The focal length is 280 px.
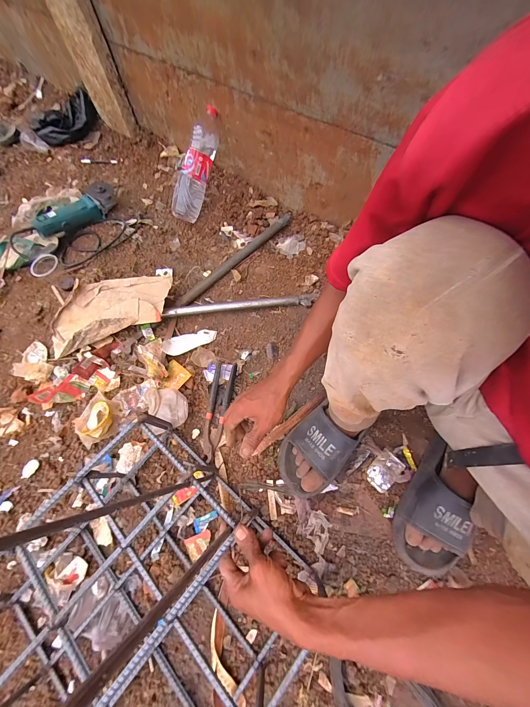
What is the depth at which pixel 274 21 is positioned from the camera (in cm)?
56.6

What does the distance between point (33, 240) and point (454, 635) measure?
121.9 centimetres

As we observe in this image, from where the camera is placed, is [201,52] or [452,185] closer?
[452,185]

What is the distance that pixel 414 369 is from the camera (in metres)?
0.17

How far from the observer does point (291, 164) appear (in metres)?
0.77

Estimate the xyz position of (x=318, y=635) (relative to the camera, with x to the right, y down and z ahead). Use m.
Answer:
(0.055, 0.290, 0.283)

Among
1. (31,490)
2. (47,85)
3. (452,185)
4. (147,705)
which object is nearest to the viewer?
(452,185)

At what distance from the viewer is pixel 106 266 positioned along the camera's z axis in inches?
32.92

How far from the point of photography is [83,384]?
67.9 centimetres

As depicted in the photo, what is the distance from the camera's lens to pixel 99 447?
61.1 centimetres

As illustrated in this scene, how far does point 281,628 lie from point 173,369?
1.668 ft

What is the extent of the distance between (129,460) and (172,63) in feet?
3.59

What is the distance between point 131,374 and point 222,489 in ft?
1.14

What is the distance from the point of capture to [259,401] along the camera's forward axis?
0.43m

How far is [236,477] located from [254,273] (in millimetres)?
524

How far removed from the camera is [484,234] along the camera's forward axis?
153 mm

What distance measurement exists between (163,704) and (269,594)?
12.97 inches

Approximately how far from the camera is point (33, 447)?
616mm

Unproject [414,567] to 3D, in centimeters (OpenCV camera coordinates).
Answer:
(25.2, 36.1, 46.5)

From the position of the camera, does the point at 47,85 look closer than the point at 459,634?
No

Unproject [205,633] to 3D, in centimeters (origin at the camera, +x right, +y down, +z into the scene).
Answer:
(-9.8, 46.4, 45.8)

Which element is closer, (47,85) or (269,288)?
(269,288)

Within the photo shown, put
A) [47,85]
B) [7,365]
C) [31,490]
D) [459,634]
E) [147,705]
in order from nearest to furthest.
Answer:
1. [459,634]
2. [147,705]
3. [31,490]
4. [7,365]
5. [47,85]
